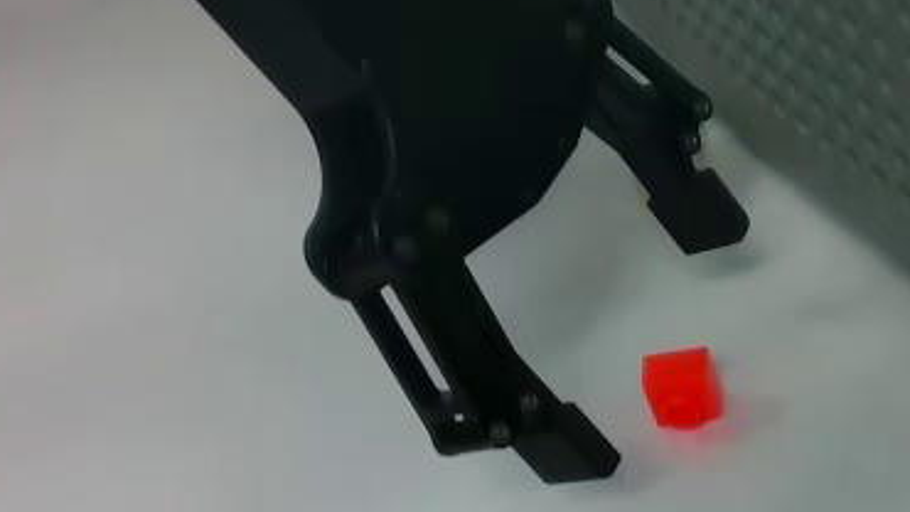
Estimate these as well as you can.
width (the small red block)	0.8 in
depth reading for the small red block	13.5 in
